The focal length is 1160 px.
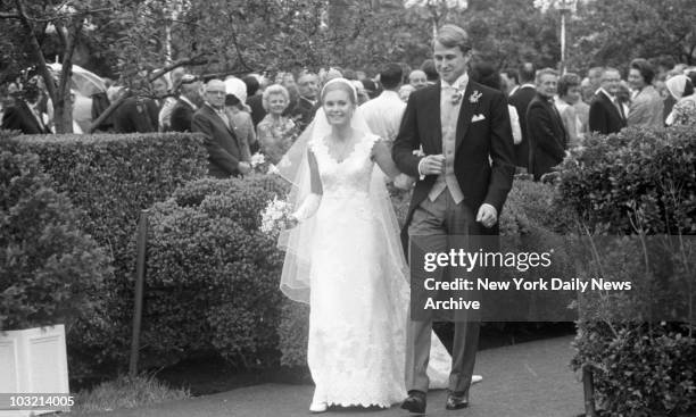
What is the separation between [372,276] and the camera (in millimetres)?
7812

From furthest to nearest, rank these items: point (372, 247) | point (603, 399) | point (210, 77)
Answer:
1. point (210, 77)
2. point (372, 247)
3. point (603, 399)

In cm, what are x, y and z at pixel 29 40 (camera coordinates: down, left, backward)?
(-145, 274, -1001)

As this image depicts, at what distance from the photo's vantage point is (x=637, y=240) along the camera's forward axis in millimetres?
6352

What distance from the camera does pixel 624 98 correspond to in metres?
17.3

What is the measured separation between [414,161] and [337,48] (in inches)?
137

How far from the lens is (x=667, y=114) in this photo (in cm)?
1584

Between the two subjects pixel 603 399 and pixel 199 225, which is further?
pixel 199 225

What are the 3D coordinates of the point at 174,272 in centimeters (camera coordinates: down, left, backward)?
(46, 124, -835)

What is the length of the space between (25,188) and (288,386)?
2.44 metres

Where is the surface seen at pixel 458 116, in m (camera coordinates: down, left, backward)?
(-0.58, -0.70, -7.37)

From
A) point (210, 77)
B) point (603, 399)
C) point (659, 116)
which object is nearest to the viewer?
point (603, 399)

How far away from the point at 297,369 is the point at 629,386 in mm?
3146

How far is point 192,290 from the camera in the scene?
859cm

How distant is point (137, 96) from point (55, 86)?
0.98 meters

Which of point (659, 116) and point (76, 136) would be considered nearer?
point (76, 136)

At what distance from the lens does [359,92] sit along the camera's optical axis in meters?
14.2

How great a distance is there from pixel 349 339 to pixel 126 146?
92.6 inches

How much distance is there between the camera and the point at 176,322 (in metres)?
8.73

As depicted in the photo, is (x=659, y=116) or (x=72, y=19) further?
(x=659, y=116)

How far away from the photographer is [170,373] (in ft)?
30.7

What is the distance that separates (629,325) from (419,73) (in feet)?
27.1

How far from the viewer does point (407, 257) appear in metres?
7.82
